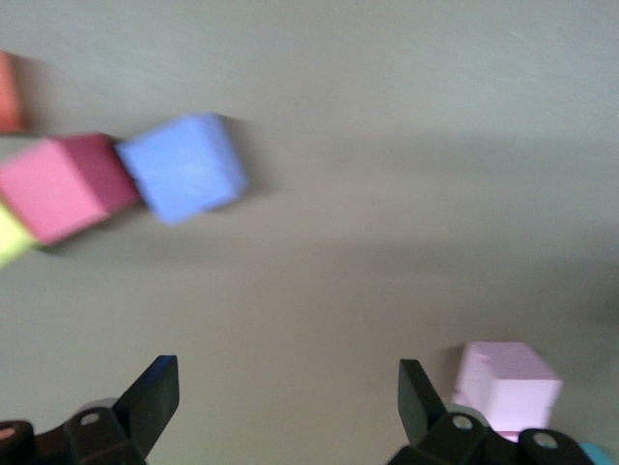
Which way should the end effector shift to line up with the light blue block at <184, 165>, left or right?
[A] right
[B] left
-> [B]
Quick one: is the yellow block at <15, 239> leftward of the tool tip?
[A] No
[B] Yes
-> [B]
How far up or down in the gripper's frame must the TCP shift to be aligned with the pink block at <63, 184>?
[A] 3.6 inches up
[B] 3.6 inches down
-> [A]
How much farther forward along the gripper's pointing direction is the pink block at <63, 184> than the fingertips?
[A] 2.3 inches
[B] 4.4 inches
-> [B]
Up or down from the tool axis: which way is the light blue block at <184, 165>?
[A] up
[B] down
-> [A]
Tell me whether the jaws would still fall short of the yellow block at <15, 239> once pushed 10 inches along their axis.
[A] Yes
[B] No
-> [B]
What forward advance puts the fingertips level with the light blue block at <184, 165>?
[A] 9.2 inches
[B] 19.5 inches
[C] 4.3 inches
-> [C]
